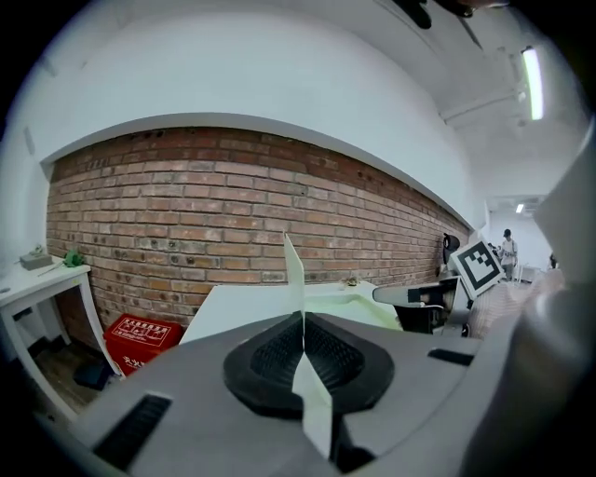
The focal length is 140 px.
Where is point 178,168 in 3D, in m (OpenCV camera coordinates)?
(-0.527, -0.310, 0.451)

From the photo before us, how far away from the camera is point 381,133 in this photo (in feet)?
2.012

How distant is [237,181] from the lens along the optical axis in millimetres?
543

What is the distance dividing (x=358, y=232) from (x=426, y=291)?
640 millimetres

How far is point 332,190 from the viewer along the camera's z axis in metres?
0.692

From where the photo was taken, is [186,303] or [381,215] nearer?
[186,303]

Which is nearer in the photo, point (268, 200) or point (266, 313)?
point (266, 313)

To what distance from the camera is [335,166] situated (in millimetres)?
689

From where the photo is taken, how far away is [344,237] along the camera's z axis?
0.730 meters

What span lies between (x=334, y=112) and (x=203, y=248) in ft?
2.779

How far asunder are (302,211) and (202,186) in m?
0.452

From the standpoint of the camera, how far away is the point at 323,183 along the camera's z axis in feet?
2.206

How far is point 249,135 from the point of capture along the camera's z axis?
53.7 cm

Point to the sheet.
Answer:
[291, 270]

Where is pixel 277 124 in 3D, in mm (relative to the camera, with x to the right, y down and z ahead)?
(-95, -461, 463)

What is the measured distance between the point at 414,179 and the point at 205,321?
1257 mm

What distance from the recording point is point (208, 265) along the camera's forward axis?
1.724ft

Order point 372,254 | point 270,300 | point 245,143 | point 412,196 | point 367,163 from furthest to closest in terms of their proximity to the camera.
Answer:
point 412,196, point 372,254, point 367,163, point 245,143, point 270,300
